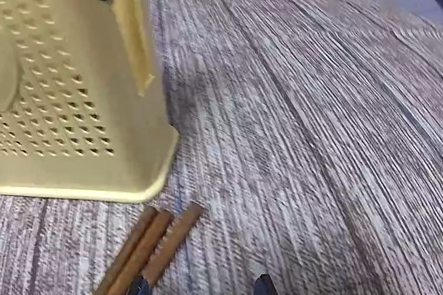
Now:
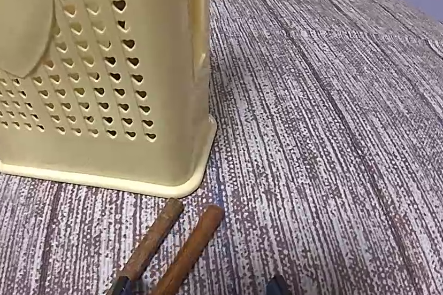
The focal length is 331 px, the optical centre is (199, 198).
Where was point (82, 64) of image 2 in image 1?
[46, 97]
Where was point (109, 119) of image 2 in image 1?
[75, 140]
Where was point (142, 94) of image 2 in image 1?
[96, 117]
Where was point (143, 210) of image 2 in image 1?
[114, 215]
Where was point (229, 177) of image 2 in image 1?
[188, 180]
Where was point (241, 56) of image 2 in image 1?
[205, 70]
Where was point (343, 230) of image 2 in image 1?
[292, 217]
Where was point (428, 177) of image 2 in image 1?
[384, 162]
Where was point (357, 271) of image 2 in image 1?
[305, 254]
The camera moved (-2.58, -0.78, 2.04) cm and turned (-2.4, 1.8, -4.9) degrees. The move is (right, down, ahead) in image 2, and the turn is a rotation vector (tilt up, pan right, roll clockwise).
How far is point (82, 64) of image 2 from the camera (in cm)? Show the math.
Match in image 1: (46, 97)
Lens distortion: too large to triangulate
Estimated depth ≈ 10.5 cm
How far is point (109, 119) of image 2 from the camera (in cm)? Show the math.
Match in image 1: (75, 140)
Lens distortion: too large to triangulate
Estimated depth ≈ 13.0 cm
